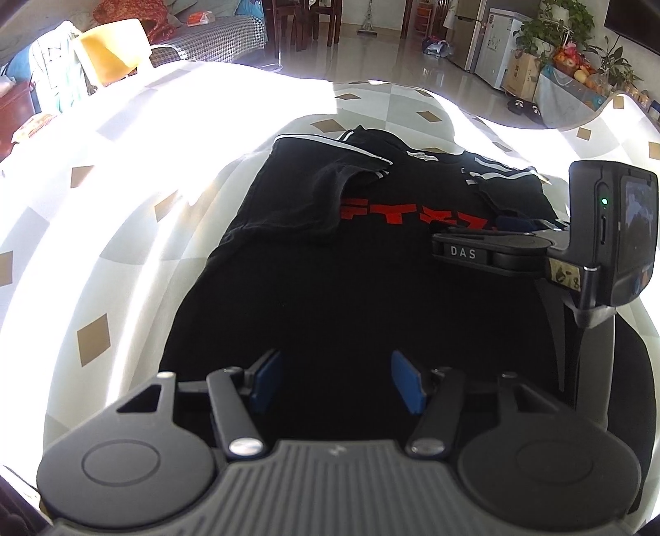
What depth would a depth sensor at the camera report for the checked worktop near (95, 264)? Roughly 27.2 cm.
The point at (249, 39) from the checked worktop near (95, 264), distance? Roughly 177.7 cm.
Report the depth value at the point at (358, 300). Roughly 22.5 cm.
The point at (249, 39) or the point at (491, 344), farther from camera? The point at (249, 39).
